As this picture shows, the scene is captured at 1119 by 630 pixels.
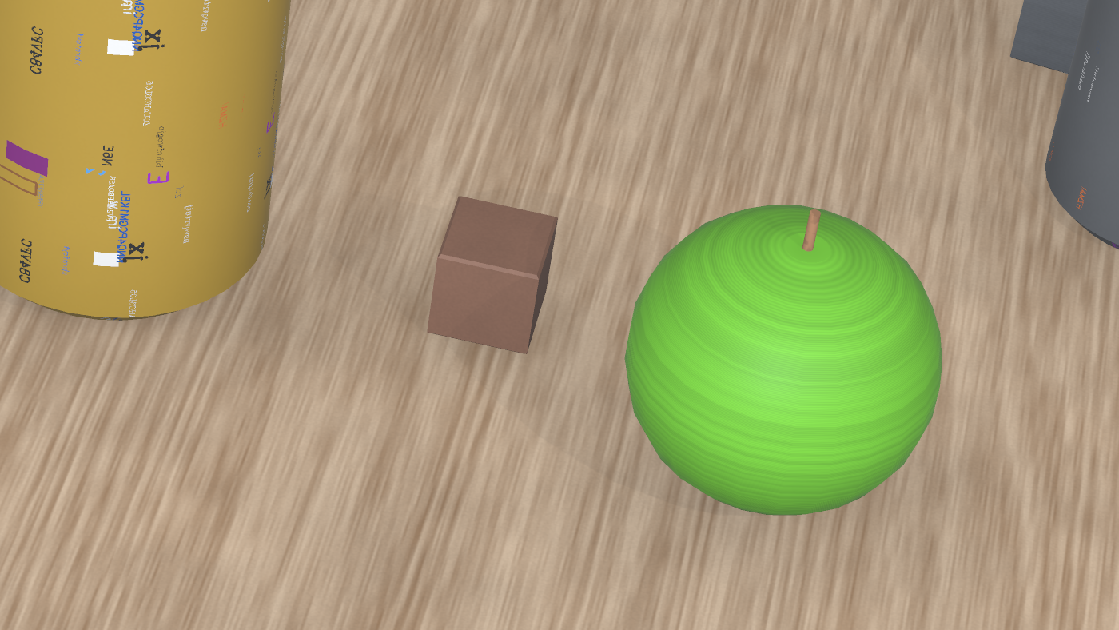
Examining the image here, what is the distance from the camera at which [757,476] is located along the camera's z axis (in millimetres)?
883

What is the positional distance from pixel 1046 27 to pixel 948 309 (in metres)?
0.114

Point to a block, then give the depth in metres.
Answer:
[491,274], 0.935 metres

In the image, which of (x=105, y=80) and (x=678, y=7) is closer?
(x=105, y=80)

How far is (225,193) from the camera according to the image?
922 millimetres

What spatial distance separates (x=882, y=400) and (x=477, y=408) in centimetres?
10.6

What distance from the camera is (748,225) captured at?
894 mm

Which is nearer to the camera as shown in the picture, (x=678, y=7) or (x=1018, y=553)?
(x=1018, y=553)

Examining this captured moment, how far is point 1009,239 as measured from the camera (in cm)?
100.9

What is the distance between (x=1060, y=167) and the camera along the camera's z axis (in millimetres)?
1010

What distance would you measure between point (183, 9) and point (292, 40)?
0.158 meters

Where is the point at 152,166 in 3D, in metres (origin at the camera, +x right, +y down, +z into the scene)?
(-0.094, -0.034, 0.904)

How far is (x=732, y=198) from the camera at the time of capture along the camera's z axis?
1007 mm

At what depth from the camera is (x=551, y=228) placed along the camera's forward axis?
0.948 m

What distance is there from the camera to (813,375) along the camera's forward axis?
872 millimetres

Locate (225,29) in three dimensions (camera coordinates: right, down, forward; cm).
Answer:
(-7.5, -6.4, 88.8)

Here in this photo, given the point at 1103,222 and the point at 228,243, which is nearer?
the point at 228,243

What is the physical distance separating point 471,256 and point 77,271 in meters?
0.093
